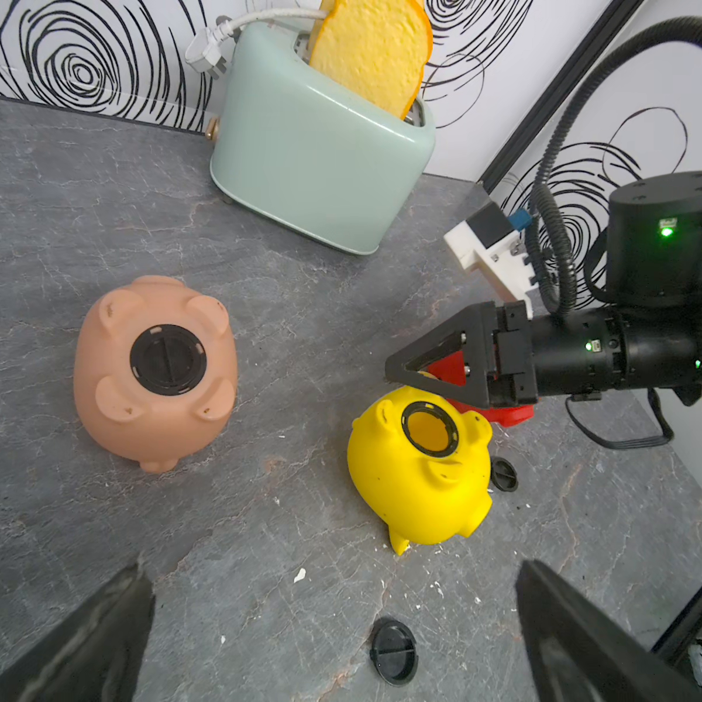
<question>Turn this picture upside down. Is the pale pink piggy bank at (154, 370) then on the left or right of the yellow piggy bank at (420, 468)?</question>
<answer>Right</answer>
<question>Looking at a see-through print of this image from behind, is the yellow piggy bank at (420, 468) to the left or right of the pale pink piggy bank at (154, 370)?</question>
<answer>Left</answer>
